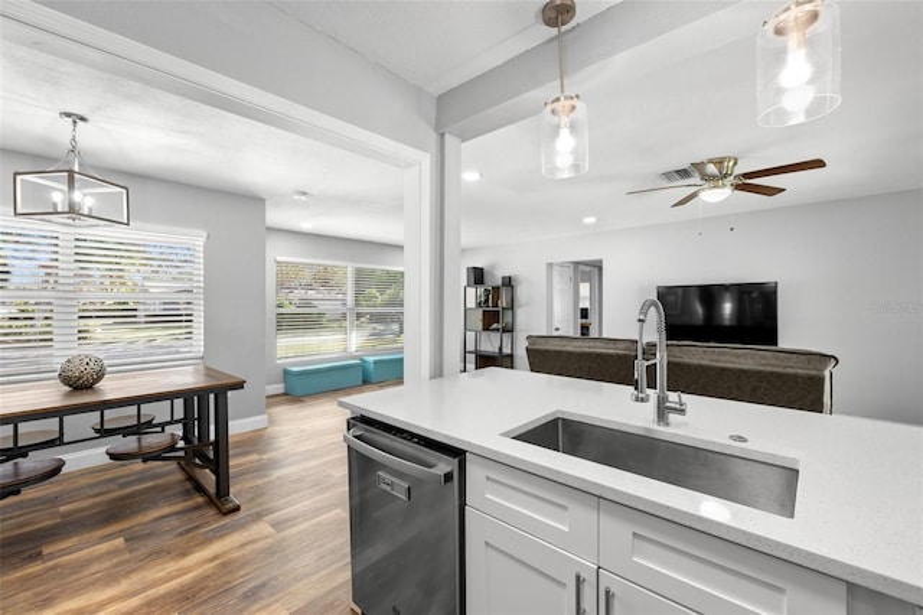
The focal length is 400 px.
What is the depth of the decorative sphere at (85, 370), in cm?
243.0
